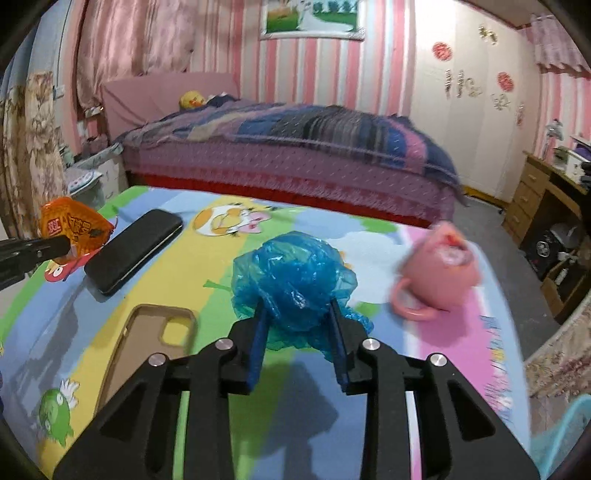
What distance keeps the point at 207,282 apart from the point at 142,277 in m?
0.086

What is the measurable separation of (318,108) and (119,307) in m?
2.201

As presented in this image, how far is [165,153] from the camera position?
110.8 centimetres

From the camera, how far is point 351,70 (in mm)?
2080

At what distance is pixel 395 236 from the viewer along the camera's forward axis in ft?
0.958

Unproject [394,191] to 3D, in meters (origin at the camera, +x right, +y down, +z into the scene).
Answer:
(0.403, -0.210, 0.862)

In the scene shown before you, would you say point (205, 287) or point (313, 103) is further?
point (313, 103)

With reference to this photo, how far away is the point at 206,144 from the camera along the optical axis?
101.2 cm

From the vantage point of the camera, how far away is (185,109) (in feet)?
5.833

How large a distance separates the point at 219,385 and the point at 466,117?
251.9 cm

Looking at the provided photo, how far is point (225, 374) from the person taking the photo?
0.204ft

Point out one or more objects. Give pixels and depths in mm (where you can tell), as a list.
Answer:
- crumpled blue plastic bag [292,281]: 103 mm
- clear phone case [148,347]
- pink cup [440,273]: 172 mm

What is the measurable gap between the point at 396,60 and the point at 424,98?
825mm

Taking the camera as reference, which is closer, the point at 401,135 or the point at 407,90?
the point at 401,135

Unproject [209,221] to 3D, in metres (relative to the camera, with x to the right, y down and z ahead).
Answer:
(-0.120, -0.029, 0.300)

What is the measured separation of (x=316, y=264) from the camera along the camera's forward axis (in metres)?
0.109

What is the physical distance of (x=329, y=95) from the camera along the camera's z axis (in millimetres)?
2348

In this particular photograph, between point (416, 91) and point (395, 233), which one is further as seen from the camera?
point (416, 91)
